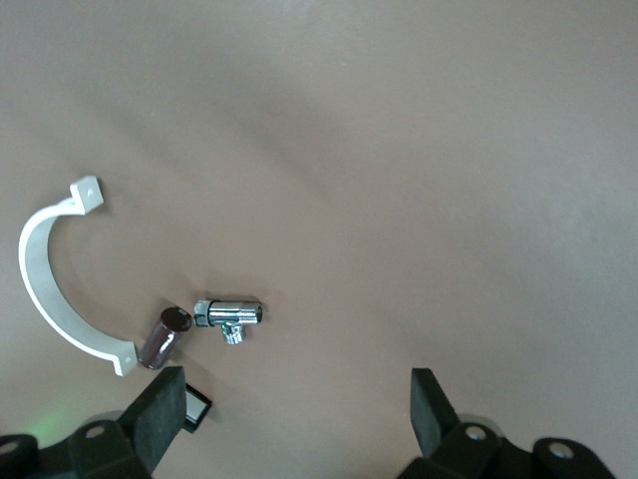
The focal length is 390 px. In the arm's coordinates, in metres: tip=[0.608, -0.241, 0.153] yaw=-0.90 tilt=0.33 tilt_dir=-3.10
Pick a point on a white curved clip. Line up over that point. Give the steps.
White curved clip: at (47, 298)
Where the gripper would land: (348, 252)
Gap right in the image ≈ -0.301 m
Gap up in the image ≈ -0.065 m
Image right, in the arm's axes = (cos(yaw), sin(yaw)) = (cos(-0.90), sin(-0.90)) = (0.622, -0.783)
Image up, in the arm's axes = (-sin(yaw), cos(yaw)) = (0.783, 0.622)
Move = gap right · image right + gap up · image up = -0.301 · (0.622, -0.783) + (-0.065) · (0.783, 0.622) = (-0.238, 0.195) m
Target = tip + move = (0.608, -0.241) + (-0.238, 0.195) = (0.370, -0.046) m
Distance to move = √((-0.238)² + 0.195²) = 0.308 m
Lined up before the move (within 0.02 m)? 0.308 ≥ 0.02, so no
